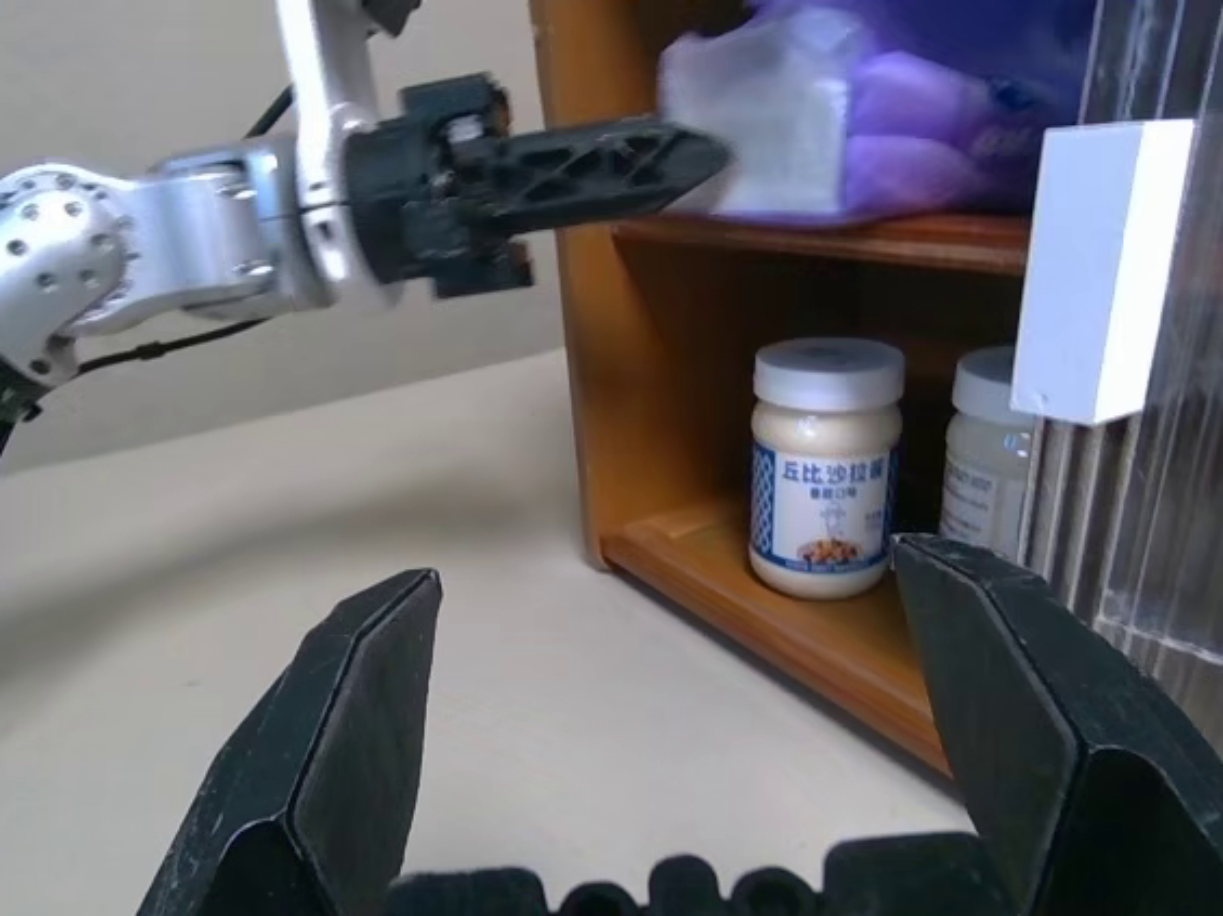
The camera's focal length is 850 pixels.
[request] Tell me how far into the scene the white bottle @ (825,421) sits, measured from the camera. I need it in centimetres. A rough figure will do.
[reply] Around 30 cm
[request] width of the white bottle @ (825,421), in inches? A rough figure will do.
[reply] Around 2 in
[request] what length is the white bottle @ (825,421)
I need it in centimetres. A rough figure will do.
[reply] Around 10 cm
